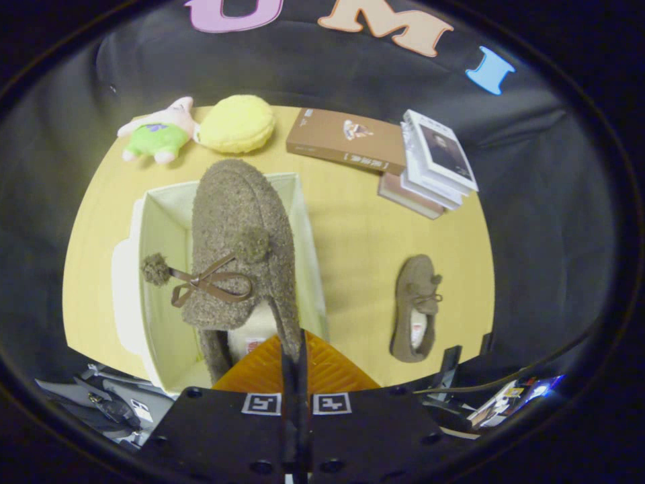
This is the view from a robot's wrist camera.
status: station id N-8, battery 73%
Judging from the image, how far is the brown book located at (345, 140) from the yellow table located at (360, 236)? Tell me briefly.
Best guess: 246 millimetres.
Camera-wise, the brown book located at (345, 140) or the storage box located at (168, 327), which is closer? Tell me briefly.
The storage box, by the look of it.
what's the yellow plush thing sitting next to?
it's next to a small stuffed toy with a green outfit.
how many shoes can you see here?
there are two shoes.
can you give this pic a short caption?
gripper holding a brown shoe over a bin
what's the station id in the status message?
it's N-8
